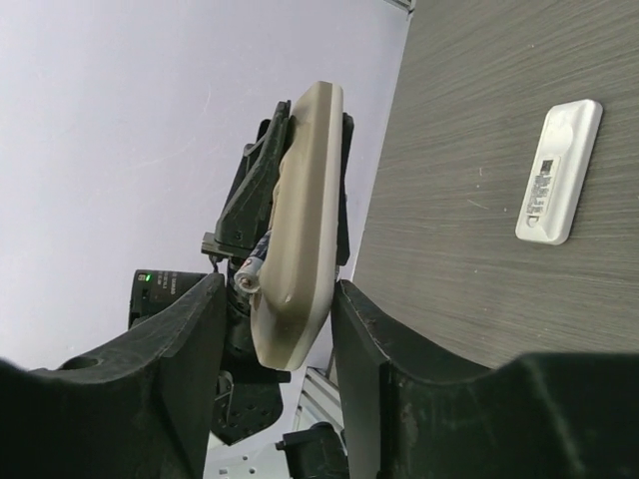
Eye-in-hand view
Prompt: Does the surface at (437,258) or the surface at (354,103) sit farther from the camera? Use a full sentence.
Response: In this photo, of the surface at (437,258) and the surface at (354,103), the more distant one is the surface at (354,103).

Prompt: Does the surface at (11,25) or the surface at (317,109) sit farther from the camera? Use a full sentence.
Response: In this photo, of the surface at (11,25) and the surface at (317,109), the more distant one is the surface at (11,25).

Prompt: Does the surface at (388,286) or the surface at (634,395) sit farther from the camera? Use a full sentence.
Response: In this photo, of the surface at (388,286) and the surface at (634,395), the more distant one is the surface at (388,286).

